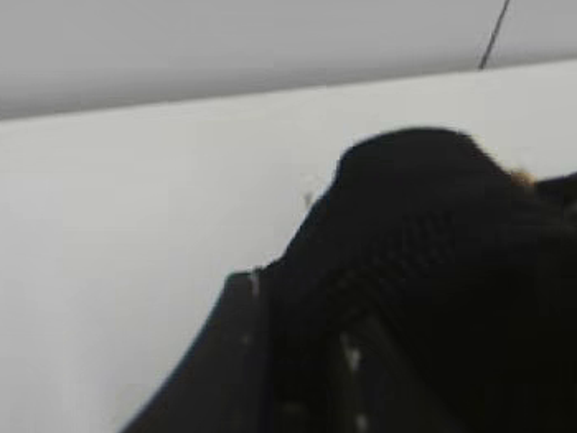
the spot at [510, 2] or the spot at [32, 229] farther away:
spot at [510, 2]
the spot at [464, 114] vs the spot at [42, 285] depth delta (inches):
6.1
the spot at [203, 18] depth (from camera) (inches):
18.7
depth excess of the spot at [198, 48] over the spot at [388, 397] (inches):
15.9
